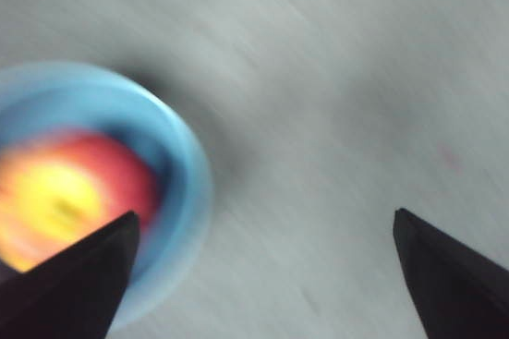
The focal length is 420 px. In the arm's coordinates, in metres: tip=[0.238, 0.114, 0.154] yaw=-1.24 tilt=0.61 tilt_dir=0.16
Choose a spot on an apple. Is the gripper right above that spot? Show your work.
Apple: pixel (53, 187)
Where the gripper would land: (239, 222)
Offset right in the picture ~ -0.085 m
Offset up in the picture ~ 0.014 m
Picture right, in the arm's axes = (cos(yaw), sin(yaw)) = (cos(-1.24), sin(-1.24)) = (0.325, -0.946)
Picture up, in the arm's axes = (-sin(yaw), cos(yaw)) = (0.946, 0.325)
Move = offset right * picture right + offset up * picture up = -0.085 * (0.325, -0.946) + 0.014 * (0.946, 0.325) = (-0.014, 0.085) m
Goal = tip + move = (0.238, 0.114) + (-0.014, 0.085) = (0.224, 0.199) m
Length of the move = sqrt((-0.014)**2 + 0.085**2) = 0.086 m
Lined up (within 0.02 m)? 0.086 >= 0.02, so no
